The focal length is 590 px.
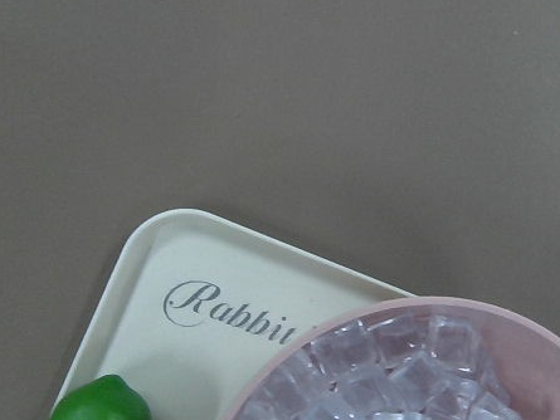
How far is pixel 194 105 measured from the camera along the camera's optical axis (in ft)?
1.115

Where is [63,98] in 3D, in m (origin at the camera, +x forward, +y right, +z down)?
(0.335, -0.119, -0.061)

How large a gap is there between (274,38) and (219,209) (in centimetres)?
10.5

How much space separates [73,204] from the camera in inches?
12.96

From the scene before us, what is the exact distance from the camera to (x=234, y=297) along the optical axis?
328 millimetres

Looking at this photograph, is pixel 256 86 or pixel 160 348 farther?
pixel 256 86

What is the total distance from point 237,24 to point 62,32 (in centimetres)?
9.6

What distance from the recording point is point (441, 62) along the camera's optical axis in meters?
0.353

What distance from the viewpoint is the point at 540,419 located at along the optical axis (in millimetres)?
281

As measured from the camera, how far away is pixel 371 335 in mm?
255

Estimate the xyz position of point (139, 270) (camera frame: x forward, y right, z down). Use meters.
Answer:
(0.325, -0.077, 0.034)

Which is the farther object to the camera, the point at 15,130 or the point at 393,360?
the point at 15,130

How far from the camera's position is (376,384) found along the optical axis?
257 mm

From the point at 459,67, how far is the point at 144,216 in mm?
207

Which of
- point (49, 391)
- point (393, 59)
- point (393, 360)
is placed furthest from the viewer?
point (393, 59)

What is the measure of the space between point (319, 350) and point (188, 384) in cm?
10.5

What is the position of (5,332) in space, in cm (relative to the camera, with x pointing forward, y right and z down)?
(31.9, -14.6, 6.6)

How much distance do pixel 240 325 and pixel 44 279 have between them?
10.8cm

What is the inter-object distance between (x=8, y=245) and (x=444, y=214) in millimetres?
245

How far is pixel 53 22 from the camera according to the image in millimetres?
339

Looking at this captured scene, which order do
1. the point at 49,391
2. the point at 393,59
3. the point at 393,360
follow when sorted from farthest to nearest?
the point at 393,59, the point at 49,391, the point at 393,360

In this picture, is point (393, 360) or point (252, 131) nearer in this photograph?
point (393, 360)

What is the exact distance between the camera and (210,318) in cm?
32.6
